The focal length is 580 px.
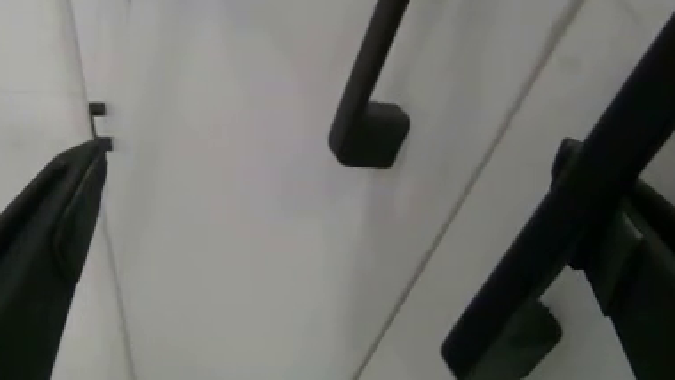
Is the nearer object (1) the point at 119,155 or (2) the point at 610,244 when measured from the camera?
(2) the point at 610,244

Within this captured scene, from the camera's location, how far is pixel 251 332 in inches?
10.99

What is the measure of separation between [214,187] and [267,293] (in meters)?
0.09

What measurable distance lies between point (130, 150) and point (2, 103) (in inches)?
24.44

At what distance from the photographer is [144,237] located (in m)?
0.53

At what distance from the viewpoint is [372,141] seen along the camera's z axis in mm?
170

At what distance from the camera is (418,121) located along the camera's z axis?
169 mm

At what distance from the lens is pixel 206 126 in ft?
1.13

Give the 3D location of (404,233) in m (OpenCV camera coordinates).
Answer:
(0.019, 0.013, 0.172)

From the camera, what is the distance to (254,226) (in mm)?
272

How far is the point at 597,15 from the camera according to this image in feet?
0.40

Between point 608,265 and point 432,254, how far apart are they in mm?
64

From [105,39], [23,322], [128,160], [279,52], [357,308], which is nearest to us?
[23,322]

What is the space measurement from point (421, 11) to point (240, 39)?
142 millimetres

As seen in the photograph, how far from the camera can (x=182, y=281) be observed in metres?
0.40

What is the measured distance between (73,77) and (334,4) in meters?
1.11

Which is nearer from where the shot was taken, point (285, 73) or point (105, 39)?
point (285, 73)

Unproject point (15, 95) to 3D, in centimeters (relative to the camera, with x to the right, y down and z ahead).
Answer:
(-63.4, -18.6, 106.6)

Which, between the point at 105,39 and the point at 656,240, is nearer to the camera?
the point at 656,240

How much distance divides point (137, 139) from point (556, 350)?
0.51 m

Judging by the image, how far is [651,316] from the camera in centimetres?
9.2

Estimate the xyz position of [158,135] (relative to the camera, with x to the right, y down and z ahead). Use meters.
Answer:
(-0.150, -0.045, 0.466)

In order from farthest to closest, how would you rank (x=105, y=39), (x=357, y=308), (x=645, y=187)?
(x=105, y=39)
(x=357, y=308)
(x=645, y=187)
